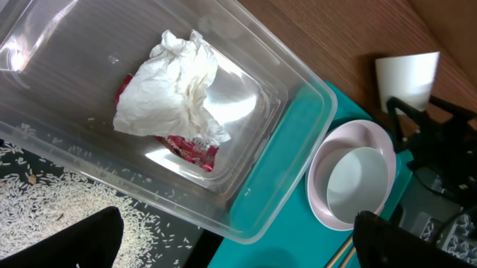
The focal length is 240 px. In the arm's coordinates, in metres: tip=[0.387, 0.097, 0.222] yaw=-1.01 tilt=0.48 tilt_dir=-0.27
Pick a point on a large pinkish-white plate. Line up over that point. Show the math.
Large pinkish-white plate: at (360, 133)
Going straight down, the gripper lands at: (177, 142)
Error right in the picture: about 0.296 m
Error up in the picture: about -0.006 m (as if seen from straight overhead; perspective puts the point's pixel above the landing spot)
Picture right, in the arm's axes = (cos(yaw), sin(yaw)) = (cos(-1.01), sin(-1.01)) = (0.532, -0.847)
Picture up, in the arm's axes = (-sin(yaw), cos(yaw)) = (0.847, 0.532)
Move = error right * picture right + error up * picture up = 0.296 * (0.532, -0.847) + (-0.006) * (0.847, 0.532) = (0.152, -0.254) m
Goal = tip + move = (0.387, 0.097) + (0.152, -0.254) = (0.539, -0.157) m
Length of the move = sqrt(0.152^2 + (-0.254)^2) = 0.296 m
Lined up already (within 0.02 m)? 0.296 >= 0.02, so no
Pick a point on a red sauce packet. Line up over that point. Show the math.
Red sauce packet: at (196, 152)
Going straight down, the gripper lands at: (177, 142)
Error right in the picture: about 0.021 m
Error up in the picture: about -0.013 m
Picture right, in the arm's axes = (cos(yaw), sin(yaw)) = (cos(-1.01), sin(-1.01)) = (0.532, -0.847)
Picture up, in the arm's axes = (-sin(yaw), cos(yaw)) = (0.847, 0.532)
Move = error right * picture right + error up * picture up = 0.021 * (0.532, -0.847) + (-0.013) * (0.847, 0.532) = (0.000, -0.025) m
Goal = tip + move = (0.387, 0.097) + (0.000, -0.025) = (0.387, 0.072) m
Length of the move = sqrt(0.000^2 + (-0.025)^2) = 0.025 m
Lined up already (within 0.02 m)? 0.025 >= 0.02, so no
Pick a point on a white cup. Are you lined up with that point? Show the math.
White cup: at (406, 71)
Going straight down, the gripper lands at: (177, 142)
Error right in the picture: about 0.311 m
Error up in the picture: about 0.088 m
Picture right, in the arm's axes = (cos(yaw), sin(yaw)) = (cos(-1.01), sin(-1.01)) = (0.532, -0.847)
Picture up, in the arm's axes = (-sin(yaw), cos(yaw)) = (0.847, 0.532)
Move = error right * picture right + error up * picture up = 0.311 * (0.532, -0.847) + 0.088 * (0.847, 0.532) = (0.240, -0.217) m
Goal = tip + move = (0.387, 0.097) + (0.240, -0.217) = (0.627, -0.120) m
Length of the move = sqrt(0.240^2 + (-0.217)^2) = 0.324 m
Lined up (within 0.02 m)? 0.324 >= 0.02, so no
